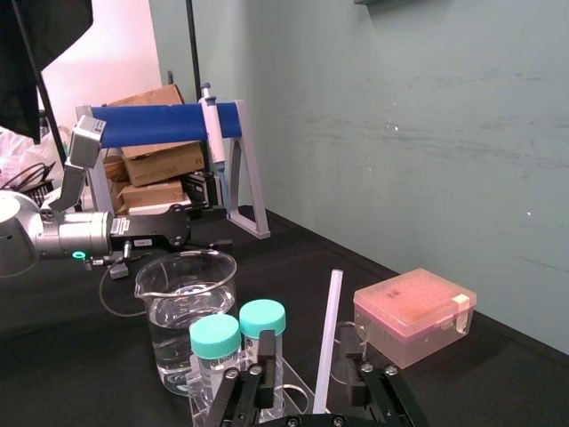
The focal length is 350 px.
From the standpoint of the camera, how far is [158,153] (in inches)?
72.10

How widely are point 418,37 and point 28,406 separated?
2.899 ft

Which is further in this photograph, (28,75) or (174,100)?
(174,100)

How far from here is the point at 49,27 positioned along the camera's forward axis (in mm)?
1062

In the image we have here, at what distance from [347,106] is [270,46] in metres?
0.447

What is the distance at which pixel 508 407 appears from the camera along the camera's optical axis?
316mm

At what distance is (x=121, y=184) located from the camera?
2.079 m

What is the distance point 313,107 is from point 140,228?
797 mm

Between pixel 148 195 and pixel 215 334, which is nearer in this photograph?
pixel 215 334

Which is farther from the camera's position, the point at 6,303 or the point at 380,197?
the point at 380,197

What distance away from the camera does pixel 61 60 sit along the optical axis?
2100 mm

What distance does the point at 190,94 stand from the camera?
2.050 m

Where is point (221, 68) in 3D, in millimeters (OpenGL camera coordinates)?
(-304, 690, -1600)

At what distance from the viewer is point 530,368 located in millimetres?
359

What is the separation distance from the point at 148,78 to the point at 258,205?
2.154 meters

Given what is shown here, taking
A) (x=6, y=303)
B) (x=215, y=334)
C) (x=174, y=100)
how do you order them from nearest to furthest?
(x=215, y=334)
(x=6, y=303)
(x=174, y=100)

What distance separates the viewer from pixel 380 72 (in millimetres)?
850

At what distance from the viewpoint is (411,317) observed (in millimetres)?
363

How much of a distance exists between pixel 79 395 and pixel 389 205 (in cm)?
77.5

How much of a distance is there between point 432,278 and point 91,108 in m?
0.568

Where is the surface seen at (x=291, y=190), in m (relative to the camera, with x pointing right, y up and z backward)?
(0.012, 0.106, -1.317)

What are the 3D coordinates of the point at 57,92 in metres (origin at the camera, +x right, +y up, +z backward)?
(-1.414, 0.774, -2.125)

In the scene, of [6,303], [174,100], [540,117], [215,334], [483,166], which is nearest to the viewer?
[215,334]
